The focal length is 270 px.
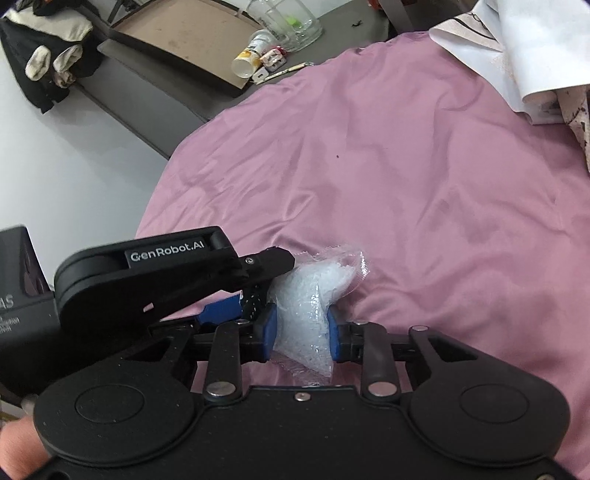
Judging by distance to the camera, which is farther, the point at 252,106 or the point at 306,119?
the point at 252,106

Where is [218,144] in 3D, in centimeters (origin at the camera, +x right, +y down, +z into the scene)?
(-12.6, -15.0, 38.6)

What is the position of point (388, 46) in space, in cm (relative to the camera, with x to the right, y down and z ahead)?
(10.1, -23.0, 25.0)

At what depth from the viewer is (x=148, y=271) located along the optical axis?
0.088 m

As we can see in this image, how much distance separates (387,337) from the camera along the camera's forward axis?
84mm

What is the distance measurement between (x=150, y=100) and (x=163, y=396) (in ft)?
4.614

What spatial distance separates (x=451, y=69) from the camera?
0.612 feet

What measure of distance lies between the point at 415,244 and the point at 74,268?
168mm

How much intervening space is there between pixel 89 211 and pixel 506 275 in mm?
1521

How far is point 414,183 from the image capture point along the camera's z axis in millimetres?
173

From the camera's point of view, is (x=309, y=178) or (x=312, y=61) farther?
(x=312, y=61)

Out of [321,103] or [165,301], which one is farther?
[321,103]

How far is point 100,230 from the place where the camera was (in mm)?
1122

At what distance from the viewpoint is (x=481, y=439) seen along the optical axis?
0.034 meters

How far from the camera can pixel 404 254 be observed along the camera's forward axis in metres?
0.156

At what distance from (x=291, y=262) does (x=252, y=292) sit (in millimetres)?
27

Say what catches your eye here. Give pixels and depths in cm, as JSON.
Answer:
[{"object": "pink sheet", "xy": [423, 166], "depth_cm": 17.3}, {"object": "black pouch", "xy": [254, 301], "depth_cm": 14.7}, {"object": "cardboard board", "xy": [184, 40], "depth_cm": 52.5}]

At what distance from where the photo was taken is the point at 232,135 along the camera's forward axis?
374 mm
